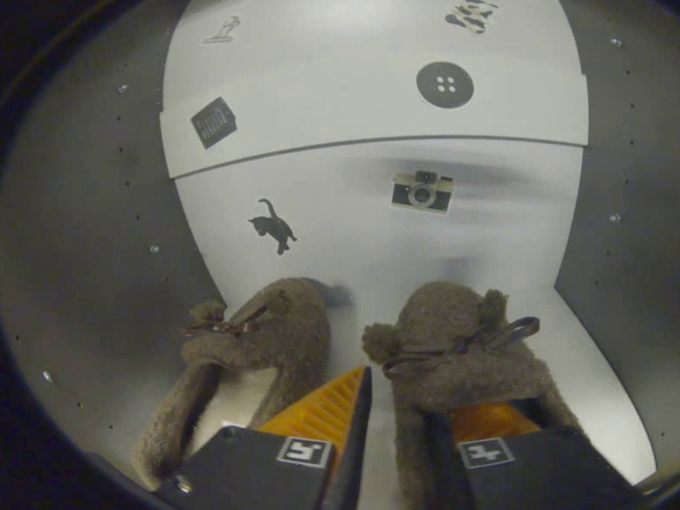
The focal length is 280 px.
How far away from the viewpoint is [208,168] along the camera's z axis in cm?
19.0

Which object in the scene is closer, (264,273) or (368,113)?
(368,113)

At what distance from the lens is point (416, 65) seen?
12.9 centimetres

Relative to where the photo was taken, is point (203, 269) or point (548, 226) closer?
point (548, 226)

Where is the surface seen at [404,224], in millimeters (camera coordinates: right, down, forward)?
(45, -25, 190)

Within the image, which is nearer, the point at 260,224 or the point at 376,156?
the point at 376,156

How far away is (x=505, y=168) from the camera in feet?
0.504

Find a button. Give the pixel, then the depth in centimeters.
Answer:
[444,85], 13.3 centimeters

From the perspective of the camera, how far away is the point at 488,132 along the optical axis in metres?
0.143

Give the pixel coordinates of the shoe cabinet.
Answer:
(96, 230)

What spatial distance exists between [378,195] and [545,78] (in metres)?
0.160

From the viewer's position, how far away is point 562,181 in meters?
0.147

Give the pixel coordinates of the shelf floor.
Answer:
(595, 377)

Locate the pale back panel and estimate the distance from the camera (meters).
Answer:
(371, 205), 0.186 meters

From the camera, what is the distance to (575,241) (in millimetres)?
167

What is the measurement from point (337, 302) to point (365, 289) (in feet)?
0.104

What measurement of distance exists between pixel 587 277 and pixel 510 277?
71 millimetres

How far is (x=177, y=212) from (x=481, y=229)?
9.76 inches

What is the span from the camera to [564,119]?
12.2cm

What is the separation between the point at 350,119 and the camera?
0.514 feet

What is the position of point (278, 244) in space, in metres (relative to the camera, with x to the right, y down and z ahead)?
(-0.049, -0.009, 0.218)

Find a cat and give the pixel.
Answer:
[273, 226]
